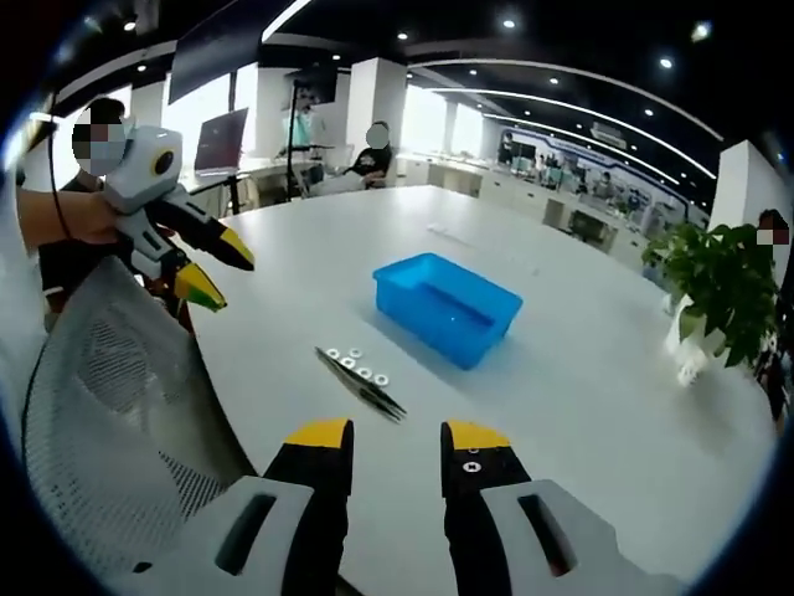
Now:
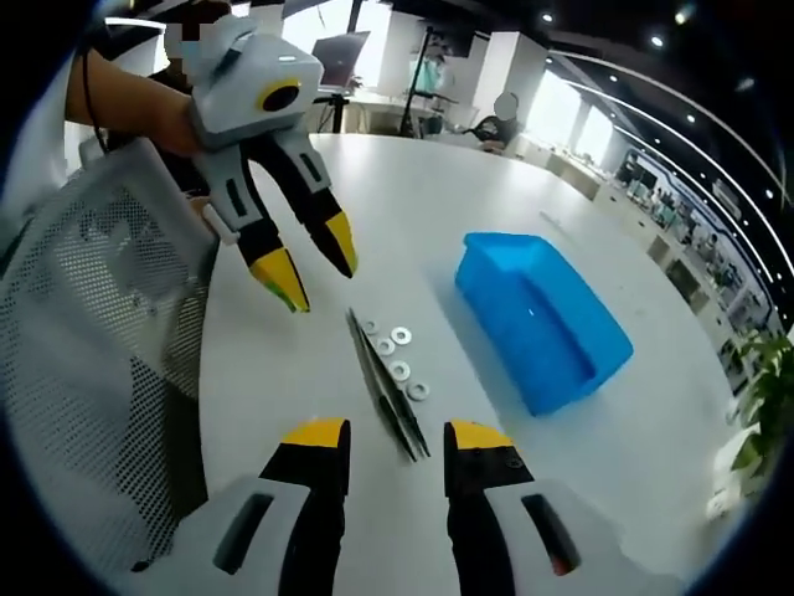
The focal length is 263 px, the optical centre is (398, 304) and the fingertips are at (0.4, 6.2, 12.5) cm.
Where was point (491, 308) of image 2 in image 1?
[408, 314]
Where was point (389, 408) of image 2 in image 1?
[367, 394]
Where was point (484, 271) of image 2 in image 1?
[395, 293]
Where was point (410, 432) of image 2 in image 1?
[387, 405]
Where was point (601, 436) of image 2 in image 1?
[525, 366]
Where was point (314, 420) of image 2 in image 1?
[314, 421]
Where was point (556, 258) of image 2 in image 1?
[445, 264]
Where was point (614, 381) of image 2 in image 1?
[517, 326]
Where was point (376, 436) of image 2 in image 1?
[368, 414]
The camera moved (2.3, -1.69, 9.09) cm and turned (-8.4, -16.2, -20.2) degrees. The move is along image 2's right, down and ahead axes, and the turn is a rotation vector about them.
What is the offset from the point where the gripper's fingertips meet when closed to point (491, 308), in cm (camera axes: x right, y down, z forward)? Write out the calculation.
Match in image 1: (408, 314)
Lens distortion: small
Without the rotation = (408, 314) rotated by (8.4, 16.2, 20.2) degrees = (487, 292)
Disparity in y = 292 - 308 = -16 px
Pixels from centre = 292 - 304 = -12 px
Depth = (focal length * move down - pixels from centre * move ahead) / disparity = (263 * (-1.69) - (-12) * 9.09) / (-16) = (-444.47 - (-109.08)) / (-16) = -335.39 / (-16) = 21.0 cm
Right of the camera ≈ 7.8 cm
Down from the camera ≈ 0.3 cm
From the fingertips = (right, down, depth) - fingertips = (7.8, 0.3, 21.0) - (0.4, 6.2, 12.5) = (7.4, -5.9, 8.5) cm
Is that point where the fingertips would close? no
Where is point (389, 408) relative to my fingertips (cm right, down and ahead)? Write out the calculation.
Match in image 1: (367, 394)
Lens distortion: small
Without the rotation = (367, 394) rotated by (8.4, 16.2, 20.2) degrees = (419, 350)
Disparity in y = 350 - 408 = -58 px
Pixels from centre = 350 - 304 = 46 px
Depth = (focal length * move down - pixels from centre * move ahead) / disparity = (263 * (-1.69) - 46 * 9.09) / (-58) = (-444.47 - 418.14) / (-58) = -862.61 / (-58) = 14.9 cm
Right of the camera ≈ -0.5 cm
Down from the camera ≈ 6.2 cm
From the fingertips = (right, down, depth) - fingertips = (-0.5, 6.2, 14.9) - (0.4, 6.2, 12.5) = (-0.9, 0.0, 2.4) cm
Is that point where the fingertips would close? no
